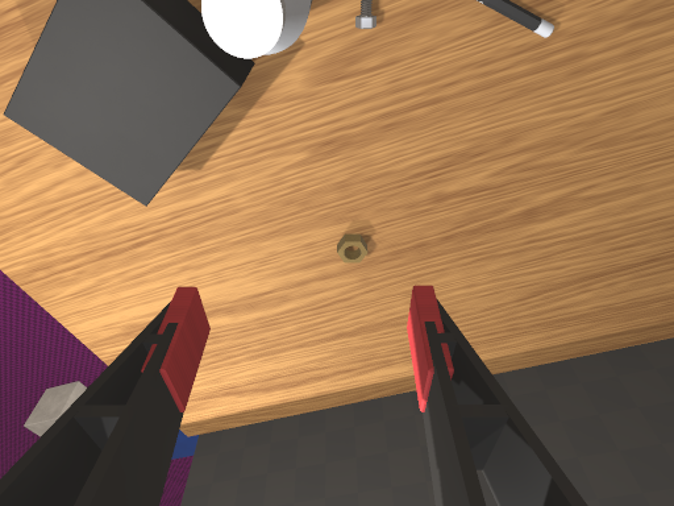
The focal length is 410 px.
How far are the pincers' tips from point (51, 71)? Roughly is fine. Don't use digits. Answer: twenty-four centimetres
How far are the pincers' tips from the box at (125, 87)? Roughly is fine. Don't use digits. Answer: twenty-two centimetres
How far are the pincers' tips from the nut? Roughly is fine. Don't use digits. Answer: twenty-nine centimetres
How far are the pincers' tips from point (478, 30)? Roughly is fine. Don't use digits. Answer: twenty-seven centimetres
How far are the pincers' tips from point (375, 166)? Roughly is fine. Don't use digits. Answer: twenty-six centimetres
